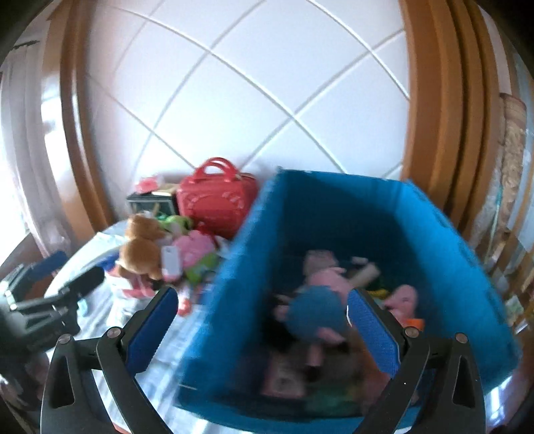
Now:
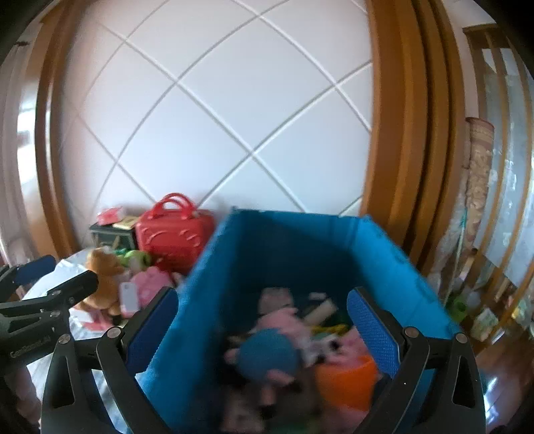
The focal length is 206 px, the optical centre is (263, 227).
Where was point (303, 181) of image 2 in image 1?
[345, 145]
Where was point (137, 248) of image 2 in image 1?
[178, 213]
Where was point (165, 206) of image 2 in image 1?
[206, 170]
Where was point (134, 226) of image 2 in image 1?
[175, 192]
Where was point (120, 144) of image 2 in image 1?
[155, 115]
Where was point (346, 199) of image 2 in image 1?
[386, 164]
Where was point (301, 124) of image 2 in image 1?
[340, 88]
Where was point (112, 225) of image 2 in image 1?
[151, 193]
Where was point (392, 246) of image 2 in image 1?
[435, 210]
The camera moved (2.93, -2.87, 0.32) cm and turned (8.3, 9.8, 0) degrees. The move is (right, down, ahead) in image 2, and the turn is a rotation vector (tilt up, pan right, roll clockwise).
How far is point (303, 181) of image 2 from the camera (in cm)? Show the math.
In image 1: (345, 145)
Lens distortion: too large to triangulate
Depth by eye ≈ 76.0 cm
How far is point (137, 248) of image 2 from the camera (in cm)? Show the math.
In image 1: (178, 213)
Lens distortion: too large to triangulate
Depth by eye ≈ 70.3 cm
